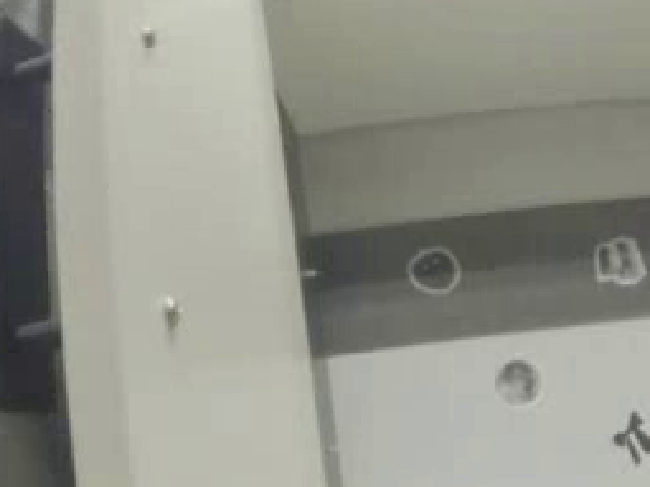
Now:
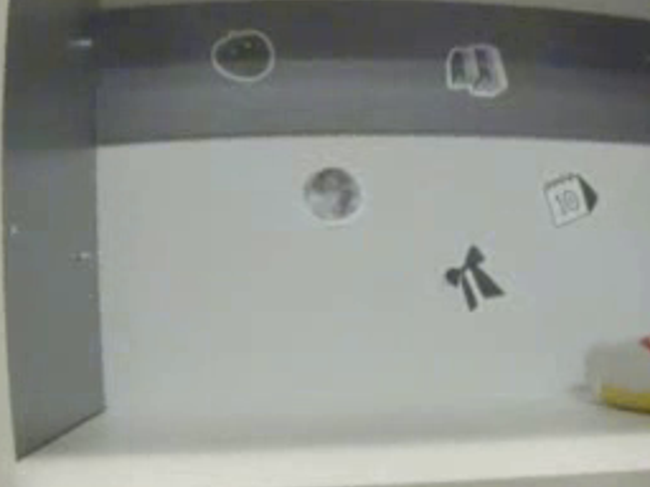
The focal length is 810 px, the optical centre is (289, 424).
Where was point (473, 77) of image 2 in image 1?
[617, 268]
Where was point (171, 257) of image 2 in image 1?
[401, 441]
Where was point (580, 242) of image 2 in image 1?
out of view
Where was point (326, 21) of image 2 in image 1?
[496, 234]
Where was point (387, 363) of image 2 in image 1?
out of view
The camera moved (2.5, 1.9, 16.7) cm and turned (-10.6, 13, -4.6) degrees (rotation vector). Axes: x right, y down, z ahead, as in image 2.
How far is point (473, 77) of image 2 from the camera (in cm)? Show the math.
In image 1: (617, 268)
Lens distortion: too large to triangulate
Depth ≈ 57.5 cm
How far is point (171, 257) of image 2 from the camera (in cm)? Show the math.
In image 1: (401, 441)
Lens distortion: too large to triangulate
Depth ≈ 58.4 cm
